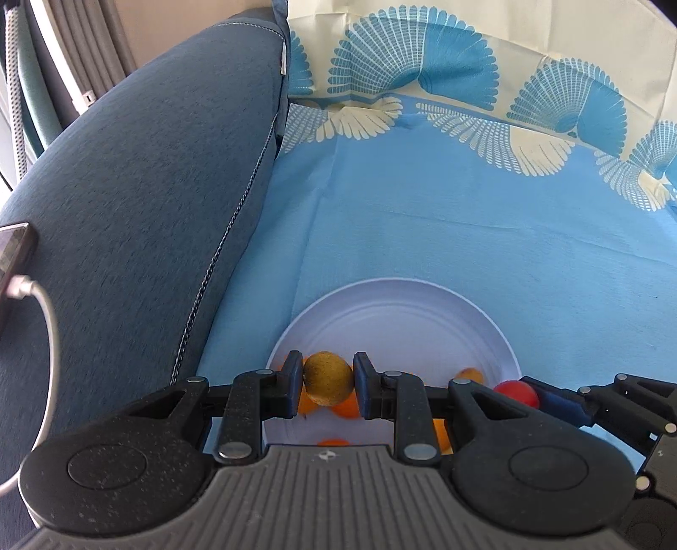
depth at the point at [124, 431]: 59 mm
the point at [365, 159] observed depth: 370 mm
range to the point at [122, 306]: 159 mm
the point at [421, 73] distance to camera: 372 mm
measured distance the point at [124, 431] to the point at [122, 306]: 127 mm
